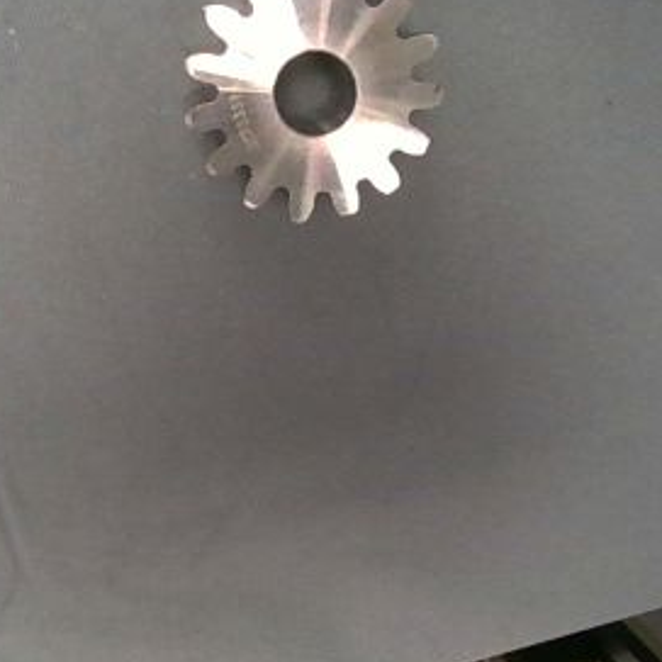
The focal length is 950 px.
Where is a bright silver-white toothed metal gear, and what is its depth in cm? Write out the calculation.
Location: (317, 96)
Edges: (212, 87), (436, 87)
Size in the image = 436 - 212 = 224 px
Actual size: about 4.5 cm
Depth = focal length * actual size / size in the image = 950 * 4.5 / 224 = 19.1 cm
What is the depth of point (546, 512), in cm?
27.2
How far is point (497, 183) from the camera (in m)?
0.23
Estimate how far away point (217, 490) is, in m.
0.26
